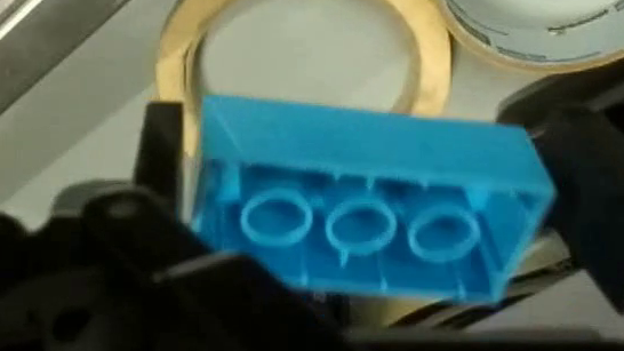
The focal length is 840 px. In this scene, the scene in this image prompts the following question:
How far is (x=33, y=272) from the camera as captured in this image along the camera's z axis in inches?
4.20

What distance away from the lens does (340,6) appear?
285 millimetres

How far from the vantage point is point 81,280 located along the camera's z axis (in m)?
0.106

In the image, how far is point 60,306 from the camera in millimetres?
107

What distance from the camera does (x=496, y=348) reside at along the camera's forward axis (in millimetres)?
97

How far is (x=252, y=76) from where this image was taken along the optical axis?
30.3 centimetres
